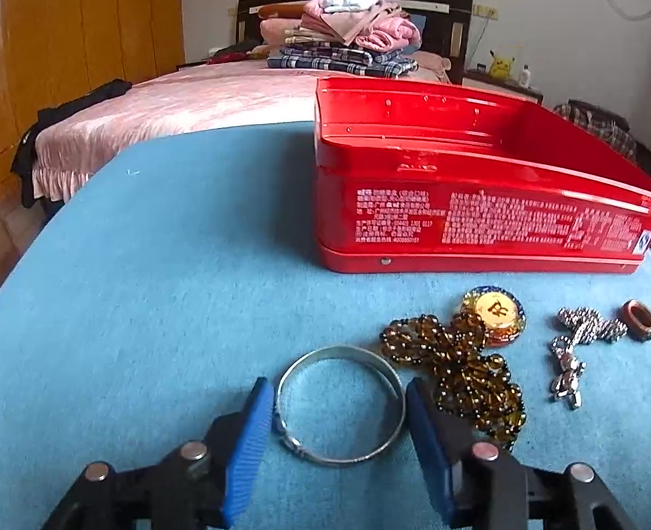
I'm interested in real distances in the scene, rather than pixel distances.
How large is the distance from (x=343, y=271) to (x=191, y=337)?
0.082m

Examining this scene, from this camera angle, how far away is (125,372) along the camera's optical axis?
0.128 m

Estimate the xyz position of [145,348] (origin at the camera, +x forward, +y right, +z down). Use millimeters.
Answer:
(139, -84, 36)

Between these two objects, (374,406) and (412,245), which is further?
(412,245)

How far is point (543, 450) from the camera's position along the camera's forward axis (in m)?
0.097

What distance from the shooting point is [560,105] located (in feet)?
5.095

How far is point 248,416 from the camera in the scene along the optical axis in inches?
3.36

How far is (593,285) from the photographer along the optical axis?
17.1cm

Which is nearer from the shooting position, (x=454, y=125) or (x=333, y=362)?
(x=333, y=362)

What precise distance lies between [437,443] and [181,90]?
4.202ft

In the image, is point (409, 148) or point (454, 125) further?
point (454, 125)

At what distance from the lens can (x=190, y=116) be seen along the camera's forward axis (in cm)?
64.6

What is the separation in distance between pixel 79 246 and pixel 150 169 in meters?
0.129

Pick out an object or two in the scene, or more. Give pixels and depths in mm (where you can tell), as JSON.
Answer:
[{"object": "red tin", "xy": [478, 208], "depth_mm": 152}, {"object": "silver bangle", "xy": [342, 404]}]

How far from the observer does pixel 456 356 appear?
123 mm

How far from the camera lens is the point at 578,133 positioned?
24.2 cm

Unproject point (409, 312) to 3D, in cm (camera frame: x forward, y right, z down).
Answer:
(15.5, 3.9, 2.2)

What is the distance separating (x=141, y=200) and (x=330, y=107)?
20.3 cm
